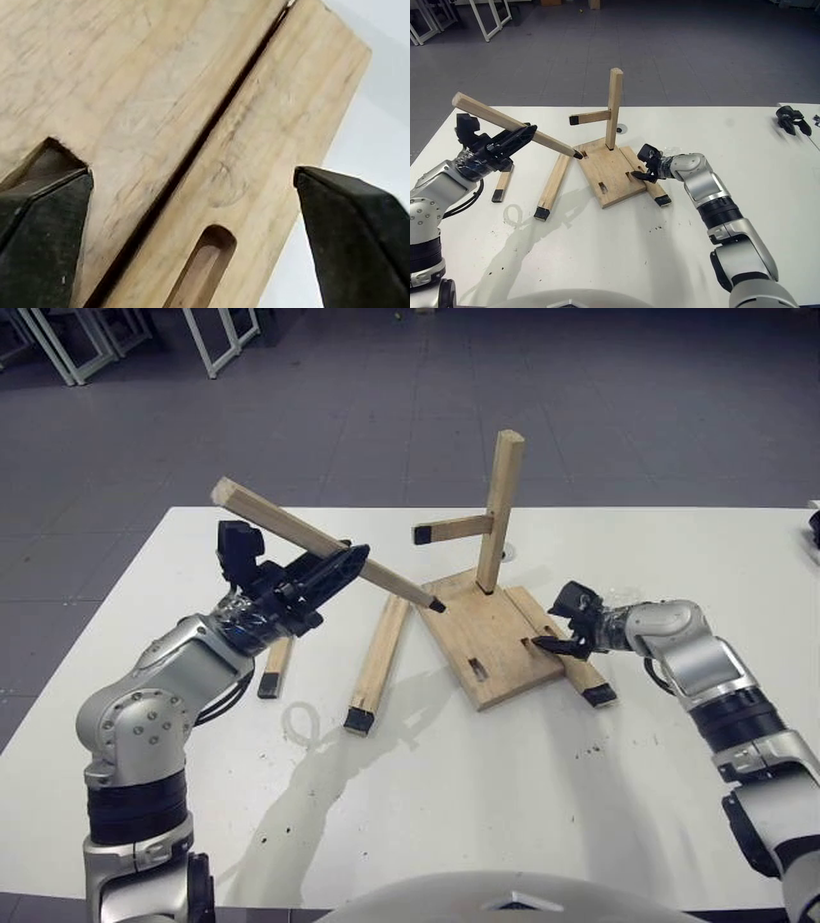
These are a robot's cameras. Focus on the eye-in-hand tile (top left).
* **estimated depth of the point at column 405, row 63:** 18 centimeters
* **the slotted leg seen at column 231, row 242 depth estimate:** 11 centimeters
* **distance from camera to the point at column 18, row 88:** 10 centimeters
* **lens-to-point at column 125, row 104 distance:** 10 centimeters
